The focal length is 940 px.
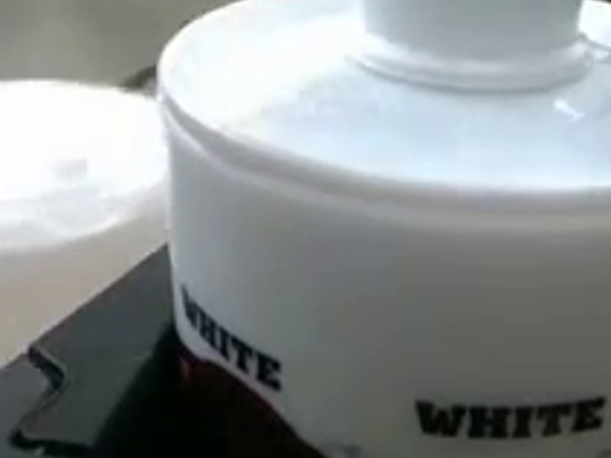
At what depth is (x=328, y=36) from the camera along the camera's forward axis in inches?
3.13

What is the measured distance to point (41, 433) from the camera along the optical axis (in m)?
0.066

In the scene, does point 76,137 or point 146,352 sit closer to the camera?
point 146,352

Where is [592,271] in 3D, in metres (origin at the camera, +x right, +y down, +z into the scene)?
(0.019, 0.003, 0.061)

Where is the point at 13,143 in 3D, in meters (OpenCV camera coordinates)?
(-0.075, -0.023, 0.247)

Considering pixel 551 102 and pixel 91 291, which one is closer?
pixel 551 102

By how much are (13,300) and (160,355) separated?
0.137 meters

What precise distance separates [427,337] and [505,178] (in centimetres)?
1.2

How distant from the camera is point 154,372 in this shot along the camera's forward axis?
77mm

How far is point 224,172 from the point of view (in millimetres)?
67

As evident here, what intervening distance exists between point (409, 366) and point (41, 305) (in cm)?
15.8

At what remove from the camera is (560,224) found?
0.195 feet

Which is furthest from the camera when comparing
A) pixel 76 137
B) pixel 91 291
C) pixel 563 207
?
pixel 76 137

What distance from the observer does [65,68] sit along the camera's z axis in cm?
351.1

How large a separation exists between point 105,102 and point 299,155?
223 mm

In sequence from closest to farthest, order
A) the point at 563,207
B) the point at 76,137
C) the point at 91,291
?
the point at 563,207 → the point at 91,291 → the point at 76,137

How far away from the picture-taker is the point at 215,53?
0.077 metres

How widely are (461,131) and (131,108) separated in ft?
0.723

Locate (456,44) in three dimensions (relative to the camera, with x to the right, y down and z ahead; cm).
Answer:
(1.1, -1.4, 6.9)

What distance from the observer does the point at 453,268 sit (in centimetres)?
6.1

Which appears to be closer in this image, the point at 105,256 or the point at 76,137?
the point at 105,256

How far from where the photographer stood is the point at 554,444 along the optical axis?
0.219ft
